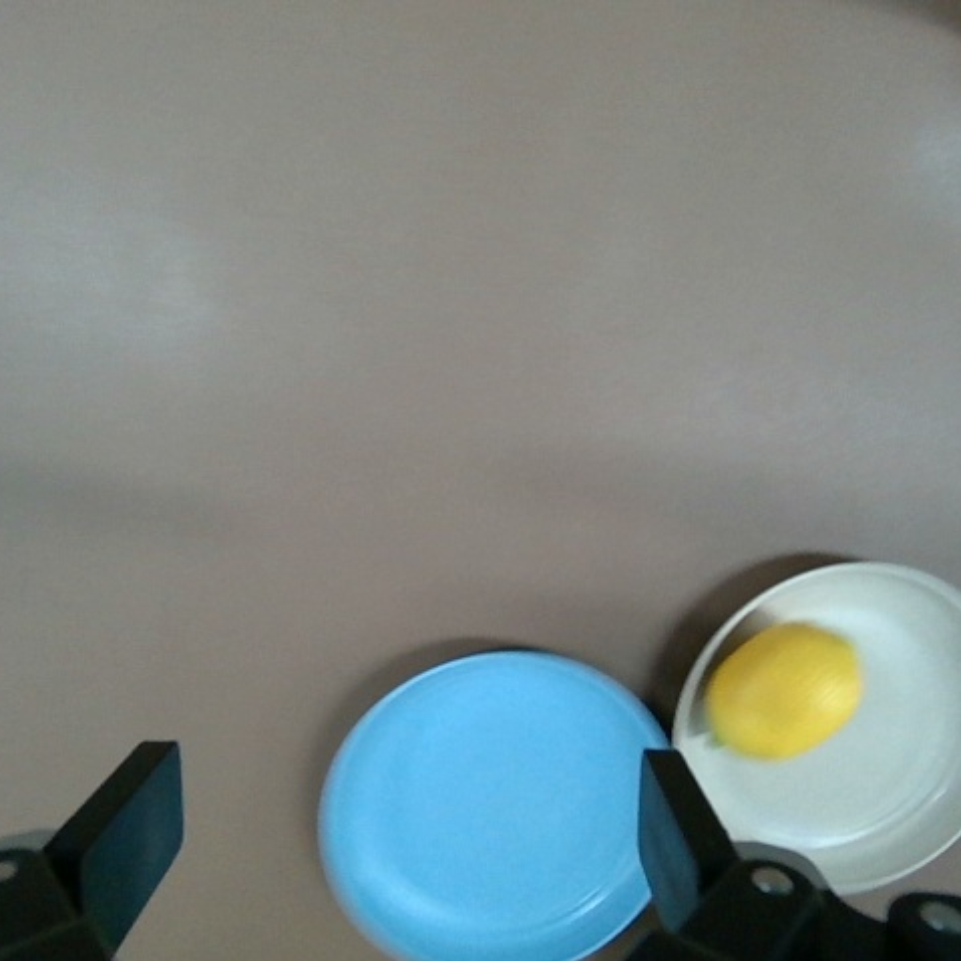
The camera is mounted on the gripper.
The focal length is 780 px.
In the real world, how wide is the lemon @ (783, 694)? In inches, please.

About 3.2 inches, judging by the image.

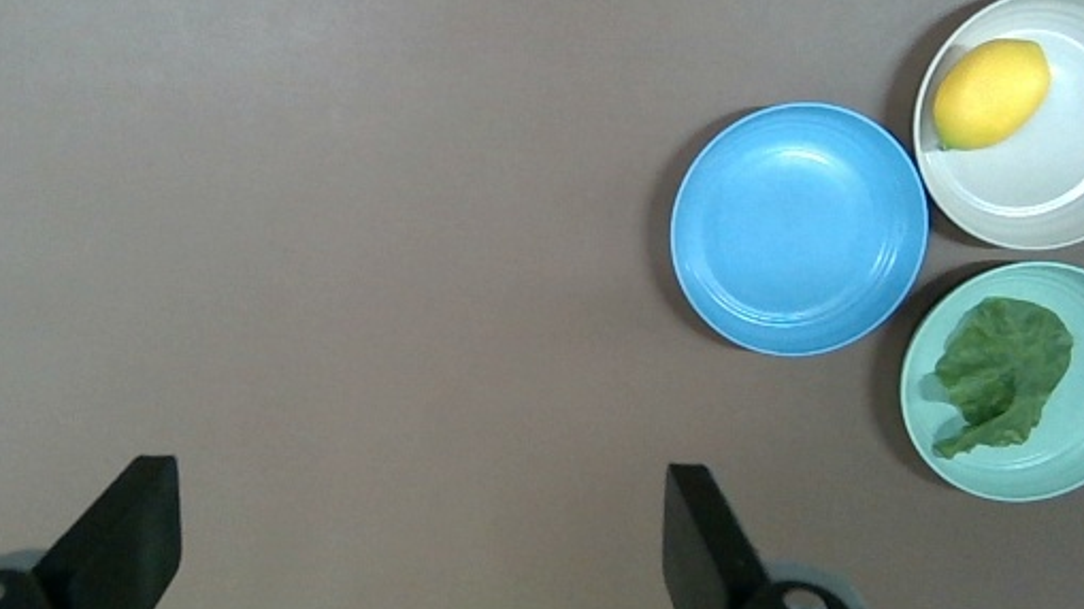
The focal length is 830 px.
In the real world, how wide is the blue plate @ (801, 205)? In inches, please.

About 7.6 inches, judging by the image.

